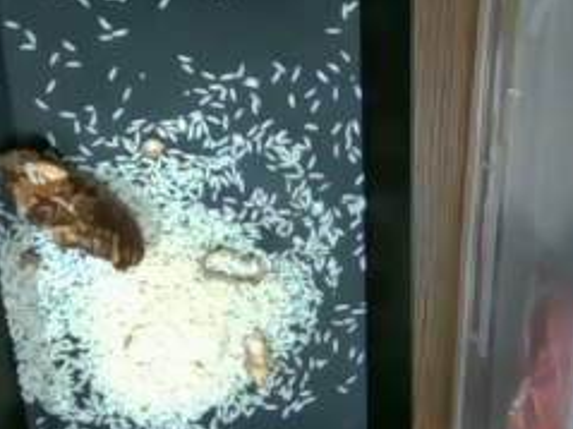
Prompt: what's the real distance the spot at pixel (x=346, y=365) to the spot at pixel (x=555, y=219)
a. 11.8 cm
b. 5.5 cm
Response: a

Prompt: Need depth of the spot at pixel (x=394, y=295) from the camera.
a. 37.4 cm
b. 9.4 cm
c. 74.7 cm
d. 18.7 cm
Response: a

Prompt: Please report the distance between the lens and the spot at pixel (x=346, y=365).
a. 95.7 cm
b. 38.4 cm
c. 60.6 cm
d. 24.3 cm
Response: b

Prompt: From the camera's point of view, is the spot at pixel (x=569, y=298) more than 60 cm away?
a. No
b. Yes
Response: a

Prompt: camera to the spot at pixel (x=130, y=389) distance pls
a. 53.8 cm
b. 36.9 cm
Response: b

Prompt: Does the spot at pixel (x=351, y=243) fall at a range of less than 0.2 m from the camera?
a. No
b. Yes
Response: a

